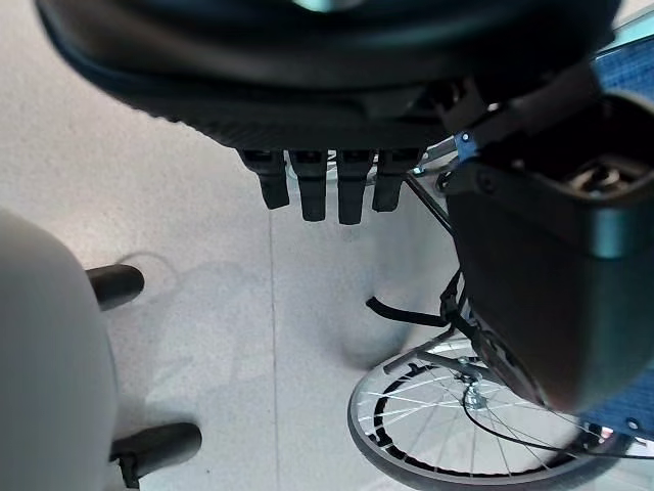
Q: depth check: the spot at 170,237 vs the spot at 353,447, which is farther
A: the spot at 353,447
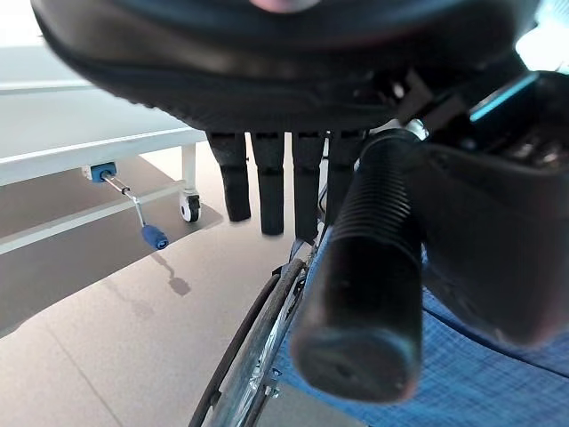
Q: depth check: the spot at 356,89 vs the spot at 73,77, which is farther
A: the spot at 73,77
